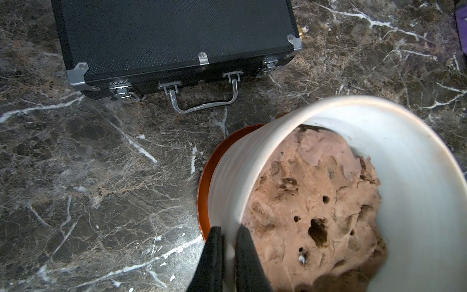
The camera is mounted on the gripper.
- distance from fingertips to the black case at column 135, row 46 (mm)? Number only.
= 215
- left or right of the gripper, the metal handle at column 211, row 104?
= left
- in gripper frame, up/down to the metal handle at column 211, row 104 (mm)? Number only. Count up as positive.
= +20
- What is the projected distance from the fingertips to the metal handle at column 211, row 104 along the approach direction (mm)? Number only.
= 193
